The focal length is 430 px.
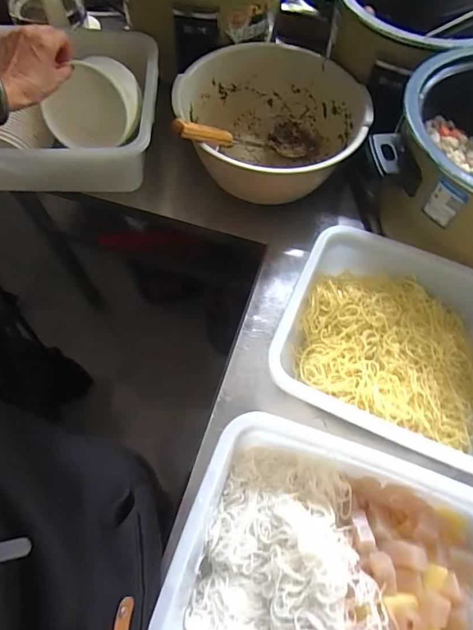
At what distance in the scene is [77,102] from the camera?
71.3cm

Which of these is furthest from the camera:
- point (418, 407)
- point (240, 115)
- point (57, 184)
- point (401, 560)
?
point (240, 115)

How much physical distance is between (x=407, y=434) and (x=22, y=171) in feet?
2.232

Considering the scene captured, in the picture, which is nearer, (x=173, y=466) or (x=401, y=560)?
(x=401, y=560)

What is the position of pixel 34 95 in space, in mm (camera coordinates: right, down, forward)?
(-262, -287, 560)

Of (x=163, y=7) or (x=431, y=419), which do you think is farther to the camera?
(x=163, y=7)

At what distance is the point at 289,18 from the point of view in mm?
946

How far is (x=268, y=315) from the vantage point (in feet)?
2.202

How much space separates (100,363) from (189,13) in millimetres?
1411

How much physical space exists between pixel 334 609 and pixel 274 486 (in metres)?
0.132

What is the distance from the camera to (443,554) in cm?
47.4

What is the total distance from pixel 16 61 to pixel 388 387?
64.0cm

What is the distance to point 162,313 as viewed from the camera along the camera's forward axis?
164.5 centimetres

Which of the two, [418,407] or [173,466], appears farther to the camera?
[173,466]

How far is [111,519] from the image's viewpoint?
39.6 centimetres

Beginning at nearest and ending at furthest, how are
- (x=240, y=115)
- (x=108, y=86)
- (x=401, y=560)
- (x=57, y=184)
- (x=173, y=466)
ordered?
1. (x=401, y=560)
2. (x=108, y=86)
3. (x=57, y=184)
4. (x=240, y=115)
5. (x=173, y=466)

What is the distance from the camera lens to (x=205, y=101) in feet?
2.559

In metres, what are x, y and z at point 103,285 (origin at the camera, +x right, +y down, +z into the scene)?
(-0.479, -0.110, 1.562)

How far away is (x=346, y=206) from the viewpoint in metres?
0.764

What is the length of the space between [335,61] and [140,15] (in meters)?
0.378

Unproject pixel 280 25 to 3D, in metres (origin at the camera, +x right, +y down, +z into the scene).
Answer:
(0.105, -0.675, 0.970)

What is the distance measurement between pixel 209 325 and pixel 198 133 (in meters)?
1.052

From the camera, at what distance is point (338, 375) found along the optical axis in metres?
0.588
